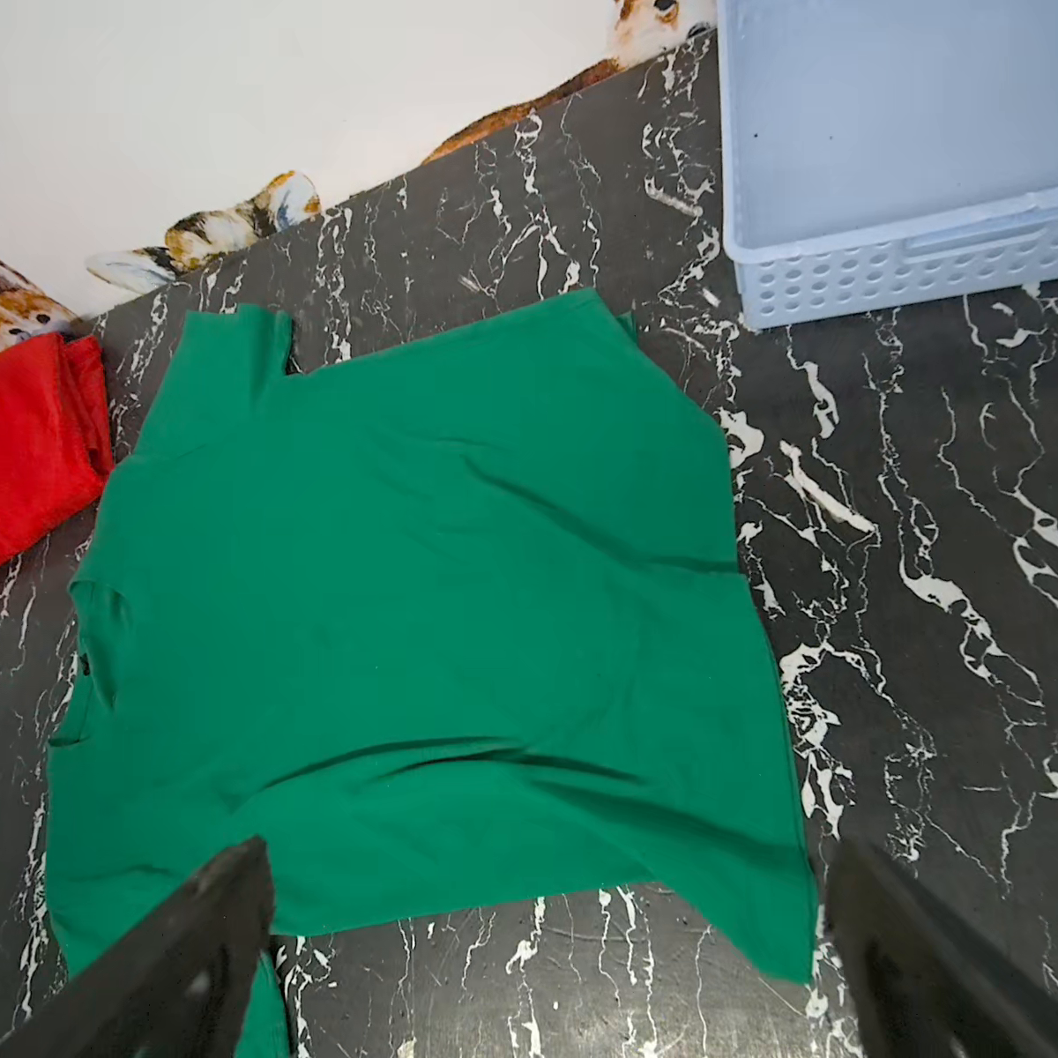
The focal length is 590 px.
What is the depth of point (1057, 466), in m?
0.323
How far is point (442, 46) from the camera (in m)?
0.527
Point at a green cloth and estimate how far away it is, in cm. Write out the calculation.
Pixel: (431, 663)
Endpoints: (431, 914), (438, 336)
Span in the image = sqrt((438 - 431)^2 + (914 - 336)^2) = 578 px
True span ≈ 40.1 cm
Depth = focal length * true span / span in the image = 590 * 40.1 / 578 = 40.9 cm
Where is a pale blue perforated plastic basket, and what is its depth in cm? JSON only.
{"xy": [960, 145], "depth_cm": 39.2}
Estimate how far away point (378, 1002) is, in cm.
36.7
